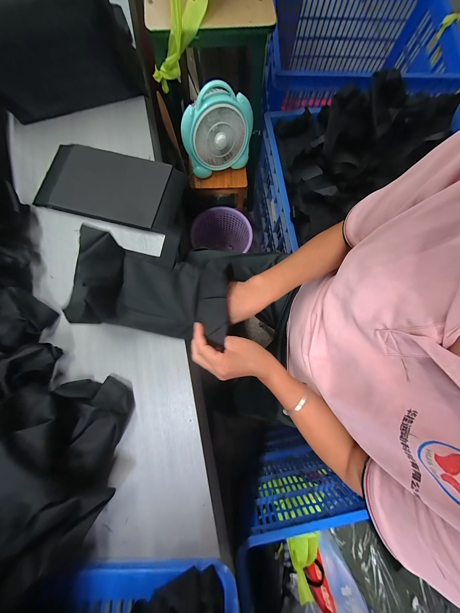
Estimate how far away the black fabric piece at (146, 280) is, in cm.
33.3
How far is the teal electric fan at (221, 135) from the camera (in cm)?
69.5
